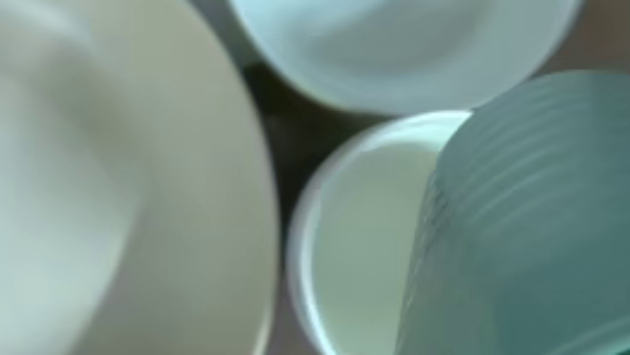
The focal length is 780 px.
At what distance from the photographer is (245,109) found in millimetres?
233

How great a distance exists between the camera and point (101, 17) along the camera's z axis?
0.246 m

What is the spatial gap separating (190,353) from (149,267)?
1.33 inches

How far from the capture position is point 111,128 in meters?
0.265

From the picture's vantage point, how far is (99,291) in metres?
0.267

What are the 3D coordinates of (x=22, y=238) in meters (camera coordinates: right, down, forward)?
(-0.093, 0.019, 0.262)

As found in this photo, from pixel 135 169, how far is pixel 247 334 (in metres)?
0.070

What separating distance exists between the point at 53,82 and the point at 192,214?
0.205 feet

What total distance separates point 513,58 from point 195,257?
125 millimetres

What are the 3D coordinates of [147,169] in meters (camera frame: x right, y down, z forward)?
(-0.055, -0.003, 0.266)

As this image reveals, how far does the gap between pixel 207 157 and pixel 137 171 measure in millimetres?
30

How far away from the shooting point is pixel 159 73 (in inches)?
9.77

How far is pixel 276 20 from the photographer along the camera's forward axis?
0.266m

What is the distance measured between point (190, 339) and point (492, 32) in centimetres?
14.9

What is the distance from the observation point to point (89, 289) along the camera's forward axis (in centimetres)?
26.6

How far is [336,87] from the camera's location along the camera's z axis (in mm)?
255

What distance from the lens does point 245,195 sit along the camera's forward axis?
0.242m

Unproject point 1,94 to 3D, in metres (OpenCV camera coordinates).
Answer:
(-0.100, -0.027, 0.261)
